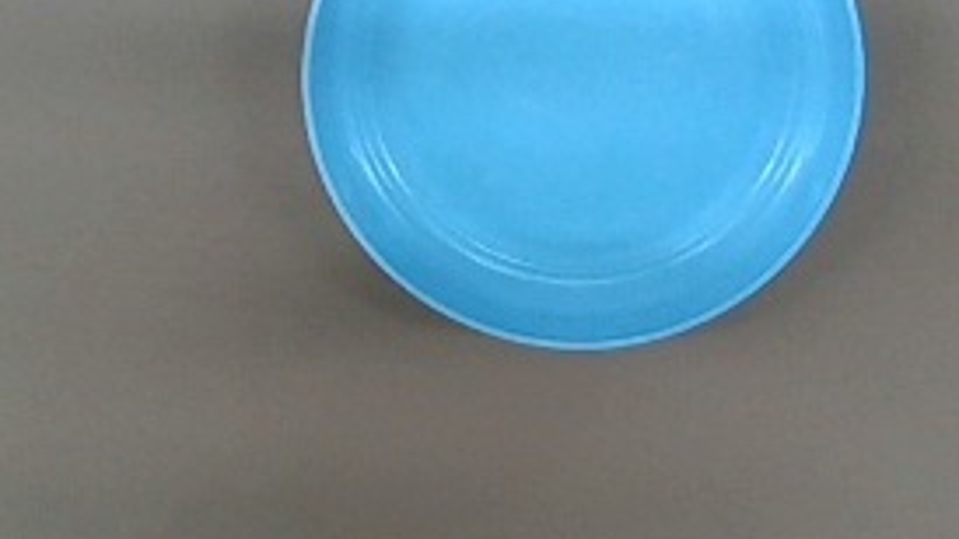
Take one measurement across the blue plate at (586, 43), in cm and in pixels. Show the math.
Actual size ≈ 19.6 cm
Opposite edges: (306, 77), (862, 77)
Apparent size = 862 − 306 = 556 px
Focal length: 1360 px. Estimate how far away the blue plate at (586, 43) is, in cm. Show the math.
Depth = focal length × actual size ÷ apparent size = 1360 × 19.6 ÷ 556 = 47.9 cm
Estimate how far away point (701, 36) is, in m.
0.492
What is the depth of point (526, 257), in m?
0.513
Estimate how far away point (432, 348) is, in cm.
53.1
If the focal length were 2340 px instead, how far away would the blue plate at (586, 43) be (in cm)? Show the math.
Depth = focal length × actual size ÷ apparent size = 2340 × 19.6 ÷ 556 = 82.5 cm
